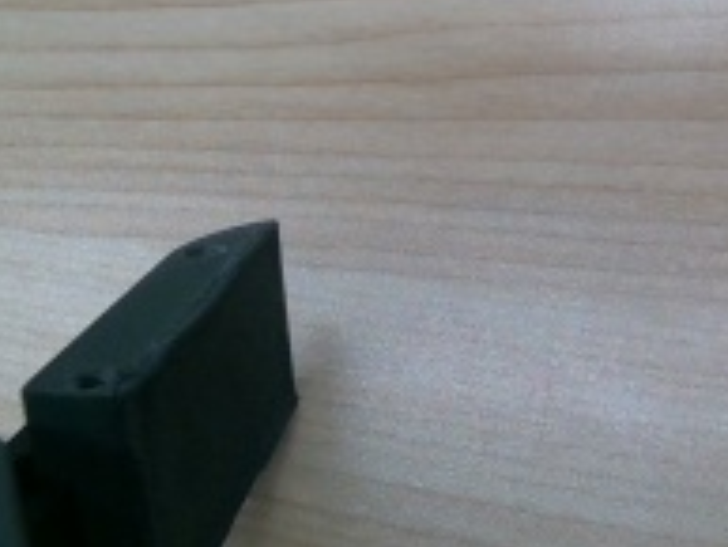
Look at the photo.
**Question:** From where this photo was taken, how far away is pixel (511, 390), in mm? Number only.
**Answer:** 104

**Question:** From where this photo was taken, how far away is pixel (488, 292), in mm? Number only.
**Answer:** 110

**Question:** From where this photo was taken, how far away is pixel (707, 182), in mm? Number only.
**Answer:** 111

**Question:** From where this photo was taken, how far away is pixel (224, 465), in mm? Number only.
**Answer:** 80

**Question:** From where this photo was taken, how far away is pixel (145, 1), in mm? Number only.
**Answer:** 143

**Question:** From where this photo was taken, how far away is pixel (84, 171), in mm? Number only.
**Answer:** 129

